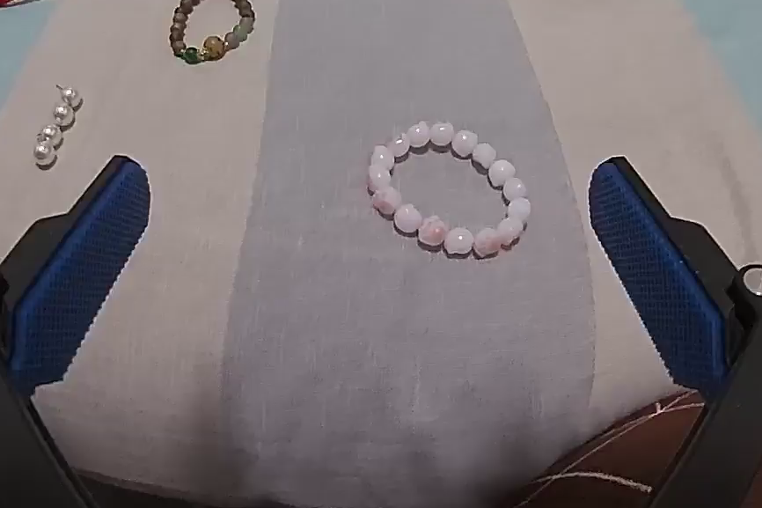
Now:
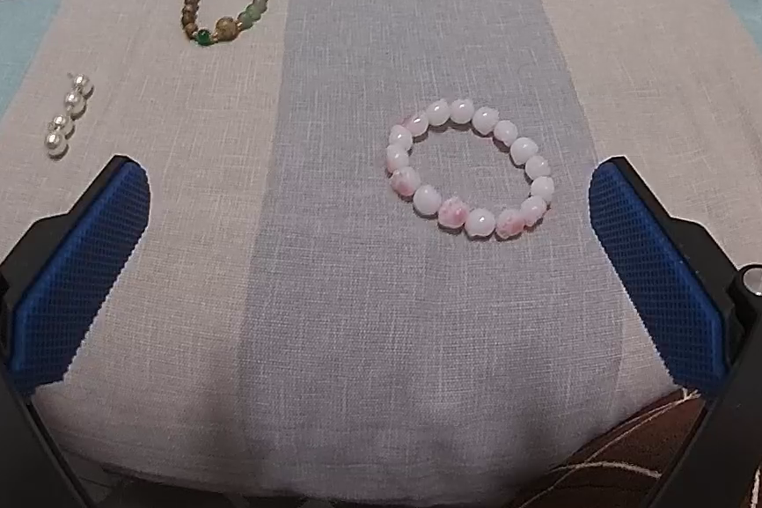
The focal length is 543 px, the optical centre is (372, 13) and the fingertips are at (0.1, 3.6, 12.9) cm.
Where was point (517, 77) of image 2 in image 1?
[495, 103]
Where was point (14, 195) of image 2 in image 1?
[1, 207]
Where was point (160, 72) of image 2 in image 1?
[147, 89]
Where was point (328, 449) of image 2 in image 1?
[309, 461]
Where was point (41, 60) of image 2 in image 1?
[29, 71]
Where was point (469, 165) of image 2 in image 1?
[448, 186]
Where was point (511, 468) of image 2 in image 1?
[486, 482]
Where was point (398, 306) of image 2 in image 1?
[376, 325]
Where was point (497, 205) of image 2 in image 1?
[475, 225]
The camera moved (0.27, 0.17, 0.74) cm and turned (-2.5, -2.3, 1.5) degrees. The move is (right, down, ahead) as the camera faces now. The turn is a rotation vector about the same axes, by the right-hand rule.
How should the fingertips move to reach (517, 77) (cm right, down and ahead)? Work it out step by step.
In image 1: (495, 103)
Lens distortion: small
Without the rotation = (495, 103) rotated by (2.5, 2.3, -1.5) degrees = (519, 76)
Shift in x = 519 - 517 = 2 px, too small to triangulate
Depth by eye: about 27.4 cm
Right of the camera: about 7.5 cm
Down from the camera: about 3.3 cm
From the fingertips = (right, down, depth) - fingertips = (7.5, 3.3, 27.4) - (0.1, 3.6, 12.9) = (7.4, -0.3, 14.5) cm
Between the fingers? no
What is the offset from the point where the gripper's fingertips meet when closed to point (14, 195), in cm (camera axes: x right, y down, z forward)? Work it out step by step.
In image 1: (1, 207)
Lens distortion: too large to triangulate
Depth by eye: about 20.2 cm
Right of the camera: about -16.7 cm
Down from the camera: about 8.5 cm
From the fingertips = (right, down, depth) - fingertips = (-16.7, 8.5, 20.2) - (0.1, 3.6, 12.9) = (-16.8, 4.9, 7.3) cm
Between the fingers? no
